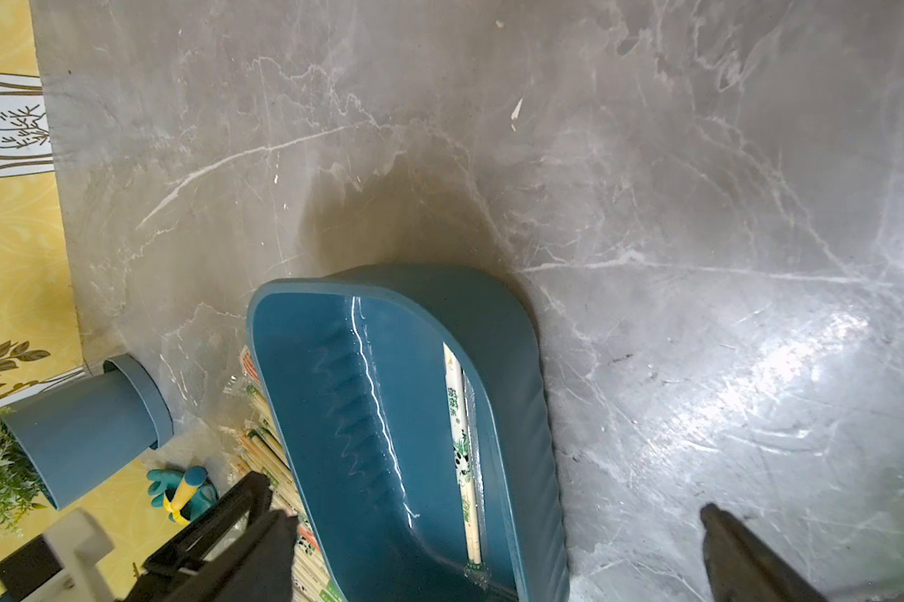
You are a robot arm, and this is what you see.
* **required lateral move for the dark teal plastic tray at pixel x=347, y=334:** left
* **remaining gripper advance to the dark teal plastic tray:** 17.6 centimeters
